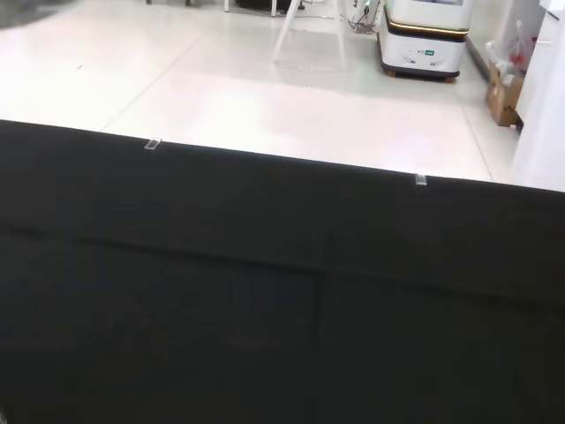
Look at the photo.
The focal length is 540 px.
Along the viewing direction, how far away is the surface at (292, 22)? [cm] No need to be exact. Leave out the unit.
472
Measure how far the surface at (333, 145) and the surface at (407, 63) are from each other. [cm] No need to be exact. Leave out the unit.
139
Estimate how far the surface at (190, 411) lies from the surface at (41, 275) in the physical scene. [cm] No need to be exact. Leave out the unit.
28
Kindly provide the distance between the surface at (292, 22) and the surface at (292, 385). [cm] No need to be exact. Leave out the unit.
456
